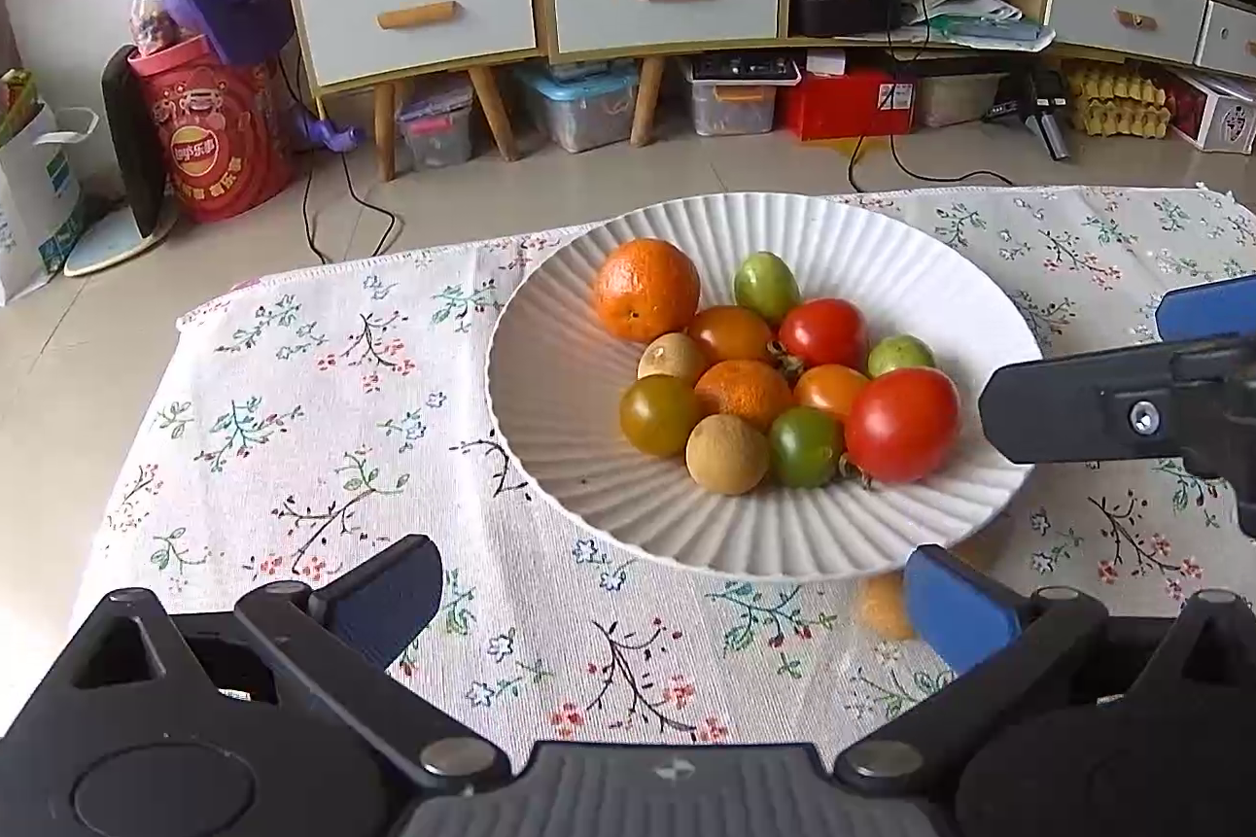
> Could the robot's hand more easily wrap fully around the red bucket @ (227, 159) than around the big red tomato @ (902, 427)?
a: yes
b: no
b
> Which of the red bucket @ (227, 159) or the big red tomato @ (902, 427) would leave more free room in a box after being packed?
a: the red bucket
b: the big red tomato
b
